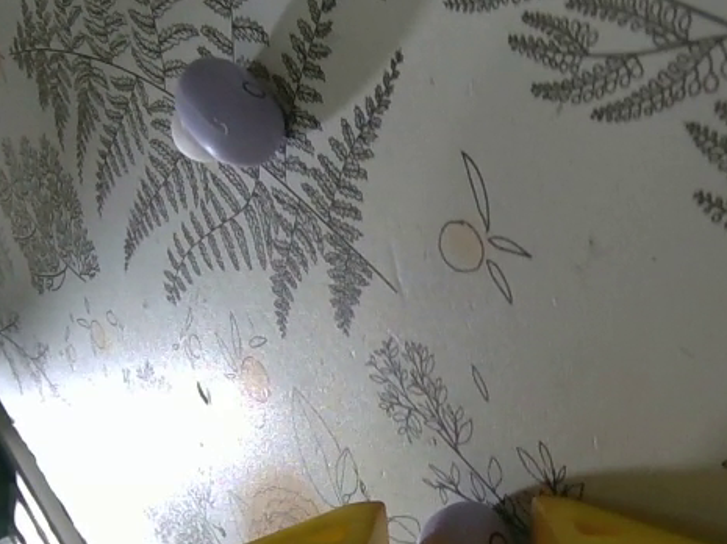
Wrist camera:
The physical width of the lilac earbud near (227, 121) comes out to 1.9 cm.
